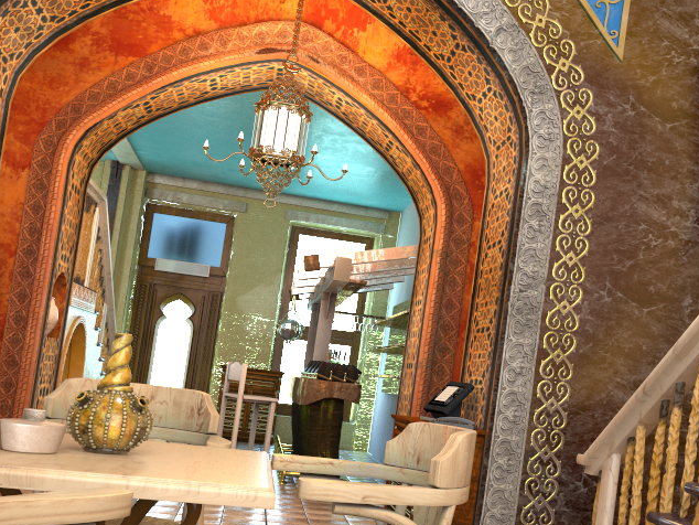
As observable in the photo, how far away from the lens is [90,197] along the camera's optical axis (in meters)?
11.3

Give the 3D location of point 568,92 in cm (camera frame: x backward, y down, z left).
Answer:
(-661, -120, -152)

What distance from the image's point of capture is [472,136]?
9826mm

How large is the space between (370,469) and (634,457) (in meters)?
2.27

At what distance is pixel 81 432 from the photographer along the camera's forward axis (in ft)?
8.73

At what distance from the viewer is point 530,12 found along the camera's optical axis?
664 cm

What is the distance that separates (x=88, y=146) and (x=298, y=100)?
7.70ft

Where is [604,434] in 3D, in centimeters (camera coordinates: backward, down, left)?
(-519, 98, -147)

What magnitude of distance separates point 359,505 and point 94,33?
7.94m

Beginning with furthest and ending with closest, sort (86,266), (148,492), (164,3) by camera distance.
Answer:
(86,266)
(164,3)
(148,492)

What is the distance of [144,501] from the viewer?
2.64m

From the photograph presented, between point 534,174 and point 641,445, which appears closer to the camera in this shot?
point 641,445

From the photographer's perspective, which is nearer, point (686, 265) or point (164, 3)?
point (686, 265)

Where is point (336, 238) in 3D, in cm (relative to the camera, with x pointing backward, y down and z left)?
(-1757, -42, 22)

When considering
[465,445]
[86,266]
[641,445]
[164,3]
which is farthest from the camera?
[86,266]

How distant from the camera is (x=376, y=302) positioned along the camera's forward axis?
57.1 feet

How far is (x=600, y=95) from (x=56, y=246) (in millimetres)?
5410

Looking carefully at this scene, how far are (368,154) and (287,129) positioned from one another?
5071mm

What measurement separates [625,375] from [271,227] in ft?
37.8

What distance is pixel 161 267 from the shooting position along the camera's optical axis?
17166mm

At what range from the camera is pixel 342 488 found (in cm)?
250

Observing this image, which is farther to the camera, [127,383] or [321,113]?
[321,113]

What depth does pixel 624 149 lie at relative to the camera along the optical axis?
21.7ft
